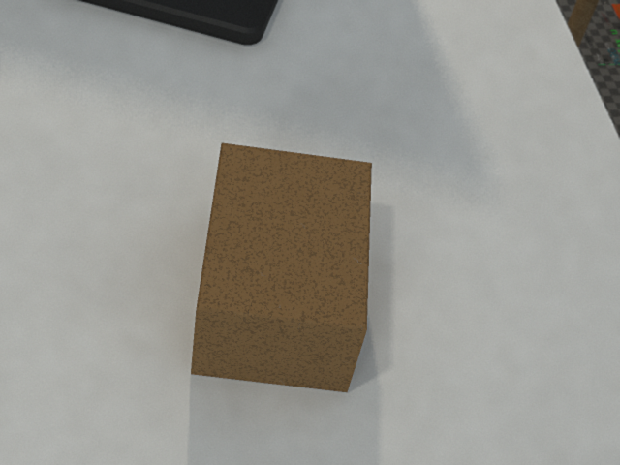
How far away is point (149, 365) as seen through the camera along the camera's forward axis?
0.438 meters

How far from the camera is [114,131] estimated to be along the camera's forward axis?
20.30 inches

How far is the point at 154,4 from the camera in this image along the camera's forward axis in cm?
55.9

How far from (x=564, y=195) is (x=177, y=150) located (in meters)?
0.191

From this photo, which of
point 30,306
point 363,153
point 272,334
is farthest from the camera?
point 363,153

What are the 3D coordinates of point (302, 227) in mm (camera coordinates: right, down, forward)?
(-3, -2, 431)

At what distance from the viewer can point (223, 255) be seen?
417mm

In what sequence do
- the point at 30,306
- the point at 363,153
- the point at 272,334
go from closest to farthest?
the point at 272,334
the point at 30,306
the point at 363,153

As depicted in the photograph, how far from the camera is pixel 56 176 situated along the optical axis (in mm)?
493

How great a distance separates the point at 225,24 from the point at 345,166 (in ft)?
0.469

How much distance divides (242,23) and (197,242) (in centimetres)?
13.8

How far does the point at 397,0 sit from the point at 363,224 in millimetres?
214

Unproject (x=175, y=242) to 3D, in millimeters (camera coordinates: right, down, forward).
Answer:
(-60, 5, 479)

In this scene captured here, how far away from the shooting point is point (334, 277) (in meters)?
0.417

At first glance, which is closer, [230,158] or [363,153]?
[230,158]

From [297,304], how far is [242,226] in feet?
0.139

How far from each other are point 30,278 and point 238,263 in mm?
101

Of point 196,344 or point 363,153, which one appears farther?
point 363,153

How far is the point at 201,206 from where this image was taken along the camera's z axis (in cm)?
49.4

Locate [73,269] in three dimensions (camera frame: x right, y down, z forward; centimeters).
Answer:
(-10.3, 1.6, 46.3)

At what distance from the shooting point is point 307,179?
447 millimetres

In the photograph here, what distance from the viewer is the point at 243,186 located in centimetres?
44.0
